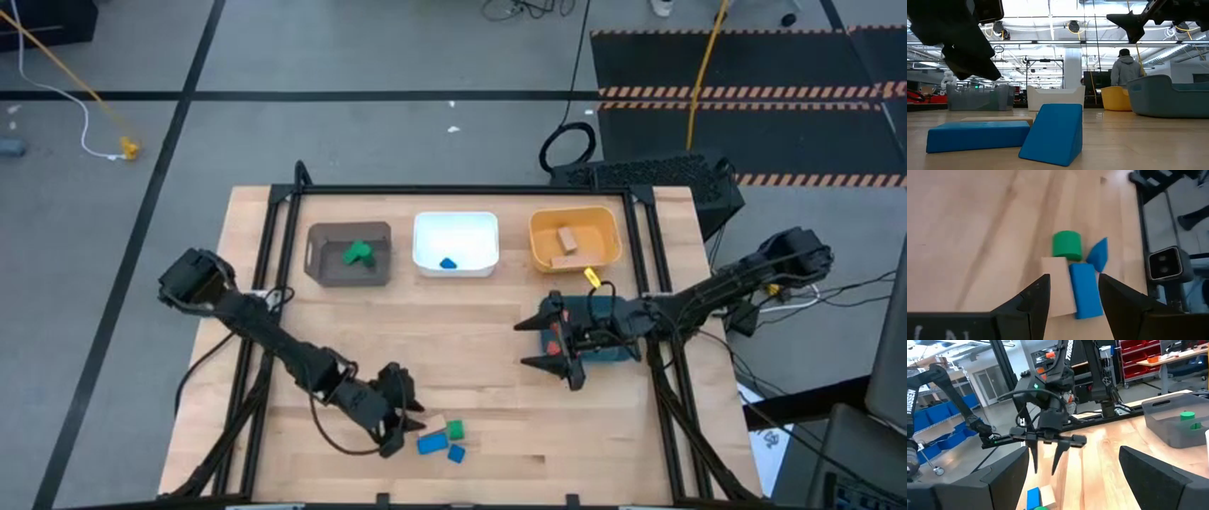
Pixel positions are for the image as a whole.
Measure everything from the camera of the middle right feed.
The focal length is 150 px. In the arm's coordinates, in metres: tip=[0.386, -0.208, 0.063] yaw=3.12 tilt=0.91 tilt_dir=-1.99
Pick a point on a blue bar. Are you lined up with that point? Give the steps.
Blue bar: at (1085, 290)
Where the gripper would land if lowered vertically: (1042, 299)
Gap right in the image ~ 0.043 m
Gap up in the image ~ 0.009 m
Image right, in the arm's axes = (cos(yaw), sin(yaw)) = (cos(3.12), sin(3.12)) = (-1.000, 0.022)
Image up, in the arm's axes = (-sin(yaw), cos(yaw)) = (-0.022, -1.000)
Move = gap right * image right + gap up * image up = 0.043 * (-1.000, 0.022) + 0.009 * (-0.022, -1.000) = (-0.043, -0.008) m
Target = tip + move = (0.386, -0.208) + (-0.043, -0.008) = (0.343, -0.216) m
Length of the move = sqrt((-0.043)**2 + (-0.008)**2) = 0.044 m
Lined up (within 0.02 m)? 0.044 >= 0.02, so no
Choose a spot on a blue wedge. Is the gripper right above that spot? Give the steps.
Blue wedge: at (1099, 254)
Where the gripper would land if lowered vertically: (1042, 299)
Gap right in the image ~ 0.064 m
Gap up in the image ~ 0.055 m
Image right, in the arm's axes = (cos(yaw), sin(yaw)) = (cos(3.12), sin(3.12)) = (-1.000, 0.022)
Image up, in the arm's axes = (-sin(yaw), cos(yaw)) = (-0.022, -1.000)
Move = gap right * image right + gap up * image up = 0.064 * (-1.000, 0.022) + 0.055 * (-0.022, -1.000) = (-0.065, -0.054) m
Target = tip + move = (0.386, -0.208) + (-0.065, -0.054) = (0.321, -0.262) m
Length of the move = sqrt((-0.065)**2 + (-0.054)**2) = 0.085 m
Lined up (within 0.02 m)? 0.085 >= 0.02, so no
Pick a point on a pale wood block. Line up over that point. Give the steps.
Pale wood block: at (1058, 286)
Where the gripper would land if lowered vertically: (1042, 299)
Gap right in the image ~ 0.011 m
Gap up in the image ~ 0.011 m
Image right, in the arm's axes = (cos(yaw), sin(yaw)) = (cos(3.12), sin(3.12)) = (-1.000, 0.022)
Image up, in the arm's axes = (-sin(yaw), cos(yaw)) = (-0.022, -1.000)
Move = gap right * image right + gap up * image up = 0.011 * (-1.000, 0.022) + 0.011 * (-0.022, -1.000) = (-0.011, -0.011) m
Target = tip + move = (0.386, -0.208) + (-0.011, -0.011) = (0.375, -0.219) m
Length of the move = sqrt((-0.011)**2 + (-0.011)**2) = 0.016 m
Already lined up (within 0.02 m)? 0.016 < 0.02, so yes
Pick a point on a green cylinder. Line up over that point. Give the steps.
Green cylinder: at (1067, 244)
Where the gripper would land if lowered vertically: (1042, 299)
Gap right in the image ~ 0.020 m
Gap up in the image ~ 0.059 m
Image right, in the arm's axes = (cos(yaw), sin(yaw)) = (cos(3.12), sin(3.12)) = (-1.000, 0.022)
Image up, in the arm's axes = (-sin(yaw), cos(yaw)) = (-0.022, -1.000)
Move = gap right * image right + gap up * image up = 0.020 * (-1.000, 0.022) + 0.059 * (-0.022, -1.000) = (-0.021, -0.059) m
Target = tip + move = (0.386, -0.208) + (-0.021, -0.059) = (0.365, -0.267) m
Length of the move = sqrt((-0.021)**2 + (-0.059)**2) = 0.063 m
Already lined up (within 0.02 m)? 0.063 >= 0.02, so no
